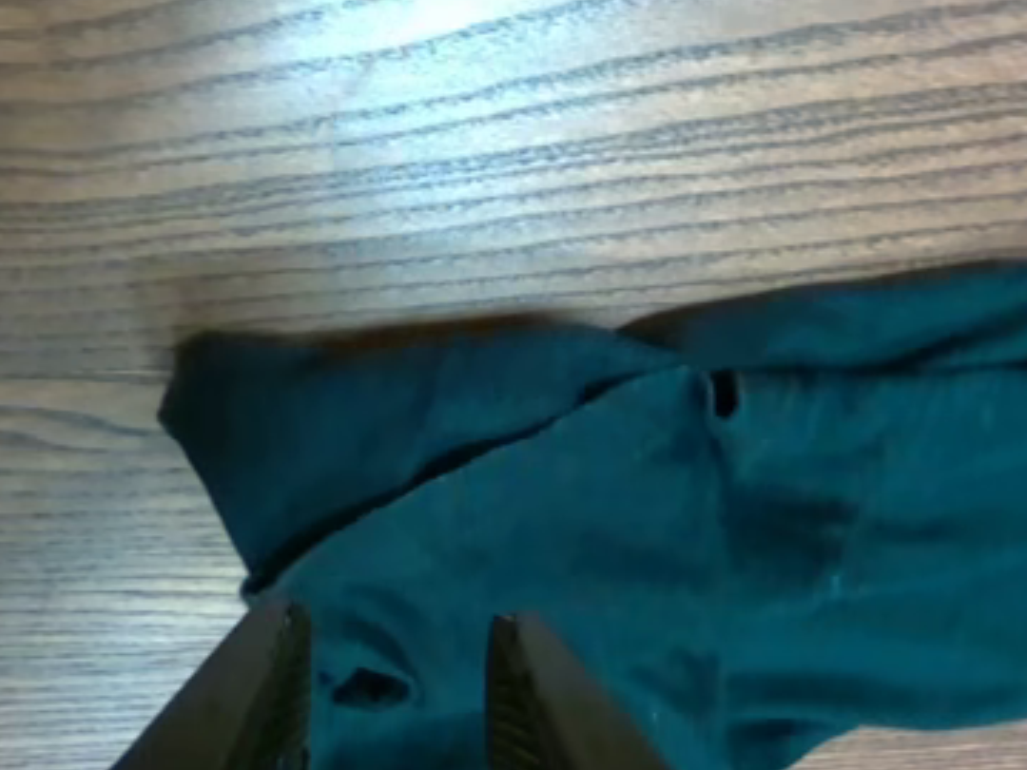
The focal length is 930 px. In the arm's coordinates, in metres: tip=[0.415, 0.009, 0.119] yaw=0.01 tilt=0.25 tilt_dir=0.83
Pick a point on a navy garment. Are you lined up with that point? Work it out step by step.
Navy garment: pixel (920, 500)
Going straight down, the gripper lands at: (309, 314)
Offset right in the picture ~ 0.169 m
Offset up in the picture ~ -0.060 m
Picture right, in the arm's axes = (cos(yaw), sin(yaw)) = (cos(0.01), sin(0.01)) = (1.000, 0.010)
Picture up, in the arm's axes = (-sin(yaw), cos(yaw)) = (-0.010, 1.000)
Move = offset right * picture right + offset up * picture up = 0.169 * (1.000, 0.010) + (-0.060) * (-0.010, 1.000) = (0.170, -0.058) m
New position = tip + move = (0.415, 0.009) + (0.170, -0.058) = (0.585, -0.049) m
Distance to move = sqrt(0.170**2 + (-0.058)**2) = 0.180 m
Lined up (within 0.02 m)? 0.180 >= 0.02, so no
